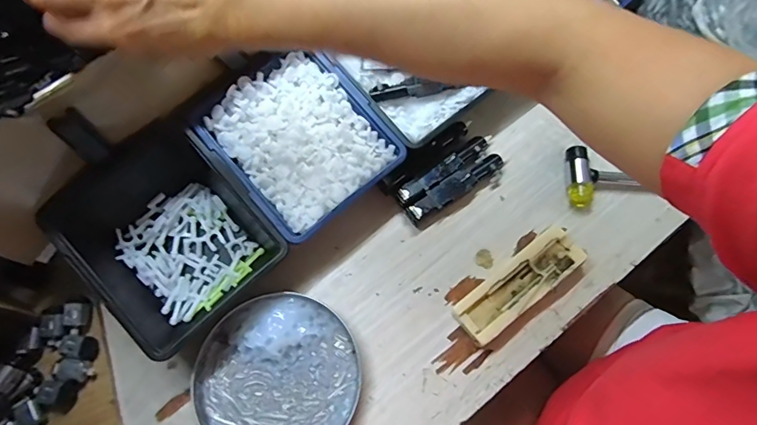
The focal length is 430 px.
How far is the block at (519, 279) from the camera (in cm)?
42.1
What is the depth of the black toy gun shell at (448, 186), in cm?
46.0
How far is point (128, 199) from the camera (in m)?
0.37
